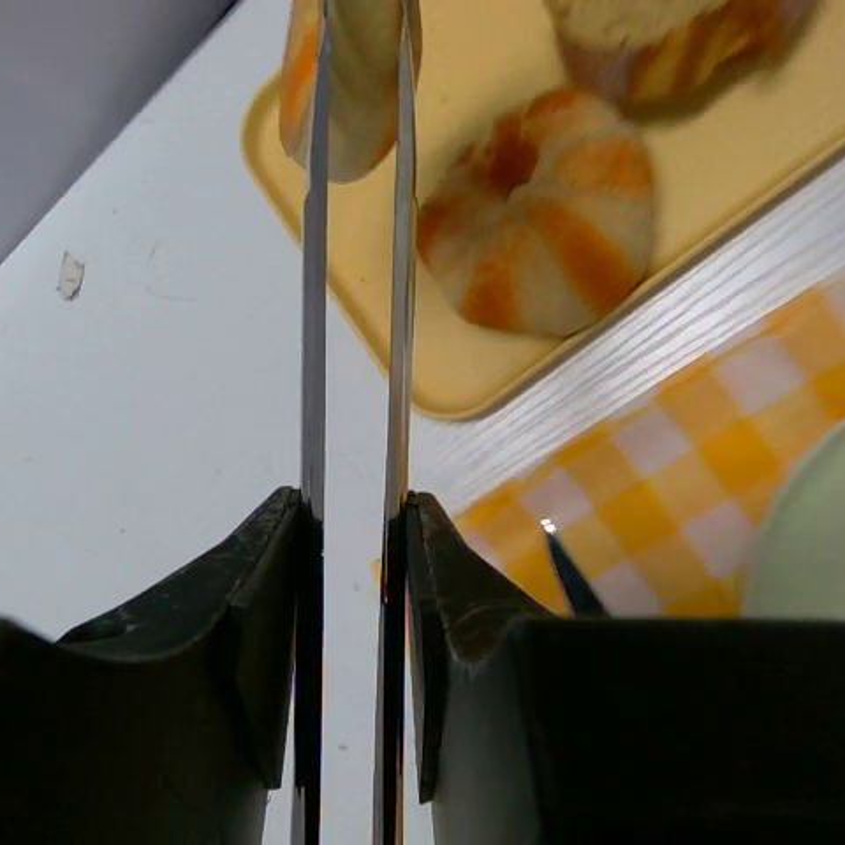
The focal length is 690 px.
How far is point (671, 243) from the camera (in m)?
0.306
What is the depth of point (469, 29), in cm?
34.7
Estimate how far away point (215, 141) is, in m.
0.409
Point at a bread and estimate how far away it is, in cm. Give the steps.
Location: (634, 51)
Edge pixels: (560, 51), (775, 51)
Size in the image = 775 - 560 = 215 px
Physical size ~ 9.2 cm
Depth = focal length * physical size / size in the image = 690 * 9.2 / 215 = 29.5 cm
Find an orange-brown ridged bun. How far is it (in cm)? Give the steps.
Location: (537, 236)
Edge pixels: (457, 311), (634, 134)
Size in the image = sqrt((634 - 457)**2 + (311 - 134)**2) = 250 px
Physical size ~ 10.2 cm
Depth = focal length * physical size / size in the image = 690 * 10.2 / 250 = 28.2 cm
